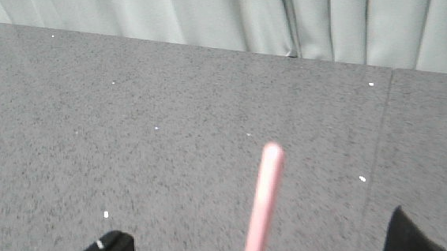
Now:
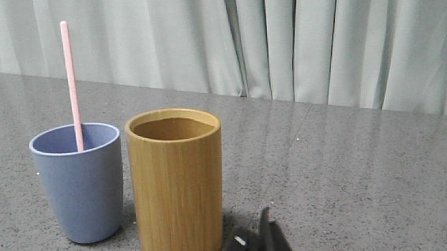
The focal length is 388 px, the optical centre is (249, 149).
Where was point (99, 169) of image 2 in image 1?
out of view
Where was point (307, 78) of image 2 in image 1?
[388, 34]
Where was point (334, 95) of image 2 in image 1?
[427, 58]
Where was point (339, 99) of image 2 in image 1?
[434, 62]
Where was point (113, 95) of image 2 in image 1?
[122, 62]
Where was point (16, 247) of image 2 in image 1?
out of view
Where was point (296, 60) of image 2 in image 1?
[373, 8]
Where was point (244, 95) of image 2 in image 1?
[294, 55]
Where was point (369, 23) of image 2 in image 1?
out of view
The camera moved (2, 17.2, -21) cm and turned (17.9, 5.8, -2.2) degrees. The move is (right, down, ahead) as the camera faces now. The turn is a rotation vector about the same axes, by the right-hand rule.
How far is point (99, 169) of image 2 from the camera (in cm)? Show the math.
In image 1: out of view, so can't triangulate
Depth ≈ 35.9 cm
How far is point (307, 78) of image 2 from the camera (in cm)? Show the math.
In image 1: (388, 34)
Lens distortion: small
Corrected for the turn = (388, 34) rotated by (-17.9, -5.8, 2.2) degrees = (342, 164)
Parallax in y = 164 − 78 = 86 px
Pixels from centre = 164 − 149 = 15 px
Depth = (focal length × move down − pixels from centre × move ahead) ÷ parallax = (388 × 17.2 − 15 × (-21)) ÷ 86 = (6673.6 − (-315)) ÷ 86 = 6988.6 ÷ 86 = 81.3 cm
